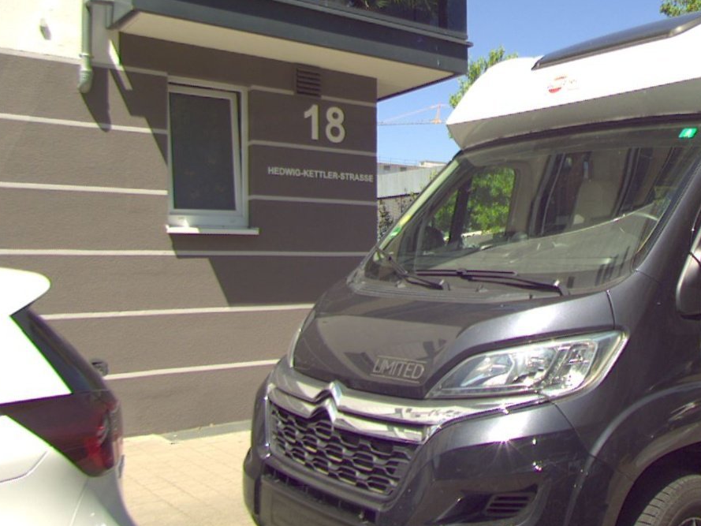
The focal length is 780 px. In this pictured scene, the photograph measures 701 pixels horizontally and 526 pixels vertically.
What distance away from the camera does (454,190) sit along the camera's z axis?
4.33 meters

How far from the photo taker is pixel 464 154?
4.31 m

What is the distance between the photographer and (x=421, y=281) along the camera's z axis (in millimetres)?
3449

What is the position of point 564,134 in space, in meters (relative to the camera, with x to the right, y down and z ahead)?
(1.04, -0.60, 3.68)

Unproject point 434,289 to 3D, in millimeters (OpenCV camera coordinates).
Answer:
(355, 102, 3181)

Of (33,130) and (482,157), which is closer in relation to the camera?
(482,157)

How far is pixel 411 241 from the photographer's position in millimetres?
4123

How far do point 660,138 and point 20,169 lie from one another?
5.12 meters

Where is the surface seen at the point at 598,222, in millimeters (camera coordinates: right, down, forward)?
(1435, -221, 4357)

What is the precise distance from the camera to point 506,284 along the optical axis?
122 inches

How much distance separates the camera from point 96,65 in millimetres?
6834

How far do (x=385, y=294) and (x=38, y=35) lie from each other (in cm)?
466

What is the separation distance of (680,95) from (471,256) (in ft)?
3.61

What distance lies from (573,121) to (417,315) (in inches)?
54.9

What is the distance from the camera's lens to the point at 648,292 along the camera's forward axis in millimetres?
2595

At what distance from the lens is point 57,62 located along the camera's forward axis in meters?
6.68

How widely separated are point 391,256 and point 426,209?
1.15 ft

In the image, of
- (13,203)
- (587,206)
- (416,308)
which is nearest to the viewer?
(416,308)

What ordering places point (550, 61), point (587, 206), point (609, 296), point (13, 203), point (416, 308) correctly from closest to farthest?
point (609, 296) < point (416, 308) < point (550, 61) < point (587, 206) < point (13, 203)

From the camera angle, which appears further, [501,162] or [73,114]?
[73,114]

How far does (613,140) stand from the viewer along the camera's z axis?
3.41m

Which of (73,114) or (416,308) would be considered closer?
(416,308)

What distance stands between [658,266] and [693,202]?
327 millimetres
